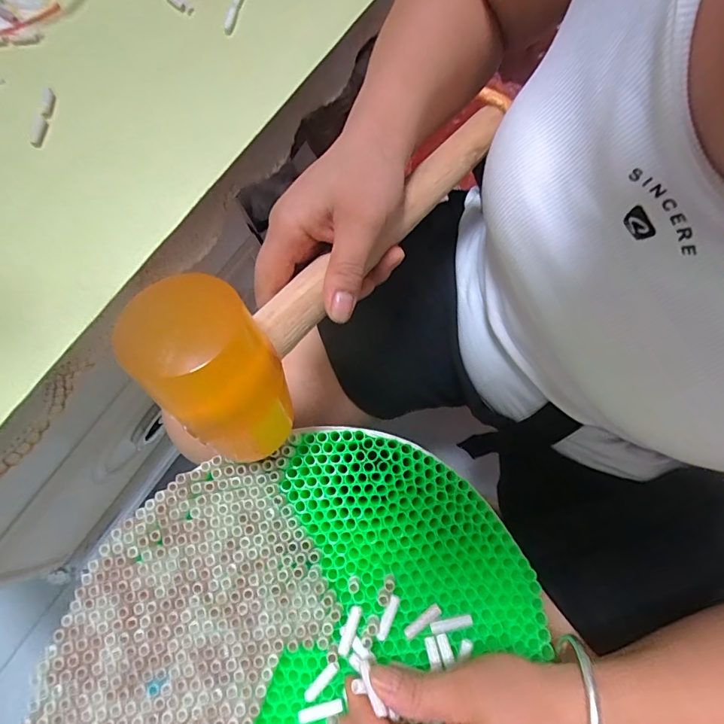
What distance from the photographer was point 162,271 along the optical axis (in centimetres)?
42.4

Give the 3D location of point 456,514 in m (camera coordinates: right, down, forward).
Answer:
(0.068, 0.110, 0.306)

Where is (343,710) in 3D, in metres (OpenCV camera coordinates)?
(-0.012, 0.220, 0.268)

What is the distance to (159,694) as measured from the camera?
26.9 centimetres

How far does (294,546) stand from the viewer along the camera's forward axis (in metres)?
0.29

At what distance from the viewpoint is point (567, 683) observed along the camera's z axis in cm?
23.0

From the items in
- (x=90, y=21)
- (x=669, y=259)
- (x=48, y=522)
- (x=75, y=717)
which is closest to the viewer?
(x=669, y=259)

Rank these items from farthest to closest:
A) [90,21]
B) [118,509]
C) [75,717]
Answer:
1. [118,509]
2. [90,21]
3. [75,717]

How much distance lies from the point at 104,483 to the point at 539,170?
660mm

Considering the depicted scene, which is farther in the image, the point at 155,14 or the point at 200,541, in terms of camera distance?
the point at 155,14

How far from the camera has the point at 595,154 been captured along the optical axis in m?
0.22

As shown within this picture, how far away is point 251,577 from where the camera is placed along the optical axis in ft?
0.94

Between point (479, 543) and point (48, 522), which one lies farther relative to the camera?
point (48, 522)

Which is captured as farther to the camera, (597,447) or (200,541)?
(597,447)

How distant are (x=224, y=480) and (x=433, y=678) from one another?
0.18 m

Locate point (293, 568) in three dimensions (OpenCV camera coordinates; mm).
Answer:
(-46, 139, 285)

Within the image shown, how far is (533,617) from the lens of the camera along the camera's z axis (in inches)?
11.18

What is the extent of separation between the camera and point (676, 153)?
19.3cm

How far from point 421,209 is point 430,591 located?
0.26m

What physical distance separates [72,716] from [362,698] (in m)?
0.18

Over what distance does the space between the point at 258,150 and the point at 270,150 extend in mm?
21

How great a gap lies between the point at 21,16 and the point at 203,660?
0.66 m

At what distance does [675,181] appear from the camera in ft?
0.64
